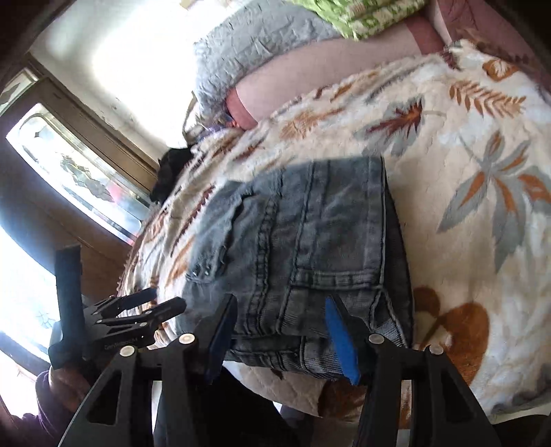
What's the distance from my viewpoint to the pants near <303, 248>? 161 mm
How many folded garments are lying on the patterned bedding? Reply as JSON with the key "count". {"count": 1}
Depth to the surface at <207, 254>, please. 227 mm
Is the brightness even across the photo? No, the left side is very bright near the window, while other parts are darker.
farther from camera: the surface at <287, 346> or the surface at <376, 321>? The surface at <287, 346>
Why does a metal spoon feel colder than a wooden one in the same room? Metal conducts heat away from your hand faster than wood does.
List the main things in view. Folded dark denim, leaf-patterned bedding, pillows, window, black gripper
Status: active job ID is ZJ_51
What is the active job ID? The active job ID is ZJ_51.
